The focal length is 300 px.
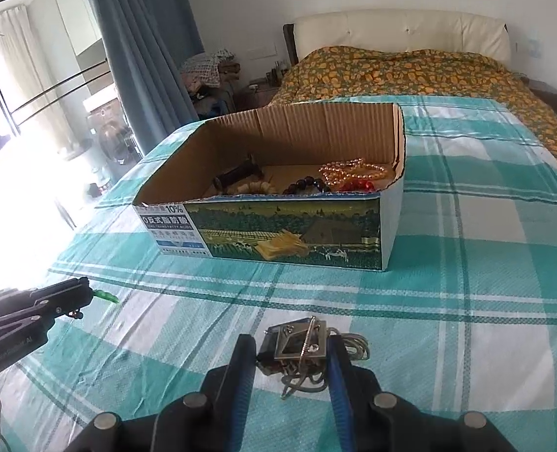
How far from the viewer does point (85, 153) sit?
2505 millimetres

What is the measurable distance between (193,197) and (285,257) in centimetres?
20.5

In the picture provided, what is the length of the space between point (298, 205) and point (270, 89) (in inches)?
94.52

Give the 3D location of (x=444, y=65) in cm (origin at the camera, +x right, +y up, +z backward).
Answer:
(109.7, 113.1, -161.8)

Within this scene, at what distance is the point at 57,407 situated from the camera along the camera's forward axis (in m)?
0.218

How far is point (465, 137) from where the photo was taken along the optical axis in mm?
424

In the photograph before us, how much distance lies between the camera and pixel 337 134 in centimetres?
39.9

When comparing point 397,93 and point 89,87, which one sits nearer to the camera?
point 397,93

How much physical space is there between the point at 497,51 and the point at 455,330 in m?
2.457

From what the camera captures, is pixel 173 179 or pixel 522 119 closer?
pixel 173 179

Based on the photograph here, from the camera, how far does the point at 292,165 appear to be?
1.486 ft

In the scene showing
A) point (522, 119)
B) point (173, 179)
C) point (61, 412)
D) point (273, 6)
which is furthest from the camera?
point (273, 6)

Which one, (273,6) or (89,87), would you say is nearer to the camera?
(273,6)

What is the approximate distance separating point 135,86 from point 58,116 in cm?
166.4

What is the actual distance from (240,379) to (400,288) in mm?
201

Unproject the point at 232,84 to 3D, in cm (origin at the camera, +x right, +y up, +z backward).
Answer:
(-39.7, 123.6, -239.8)

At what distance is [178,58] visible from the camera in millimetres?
2203

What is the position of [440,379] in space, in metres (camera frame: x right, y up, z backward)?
(0.117, -0.107, -0.173)

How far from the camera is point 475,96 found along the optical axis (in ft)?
4.391

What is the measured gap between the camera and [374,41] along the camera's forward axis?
1.838 m

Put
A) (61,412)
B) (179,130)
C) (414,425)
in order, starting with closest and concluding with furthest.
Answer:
(414,425)
(61,412)
(179,130)

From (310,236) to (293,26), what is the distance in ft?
7.877

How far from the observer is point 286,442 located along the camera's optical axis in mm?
167
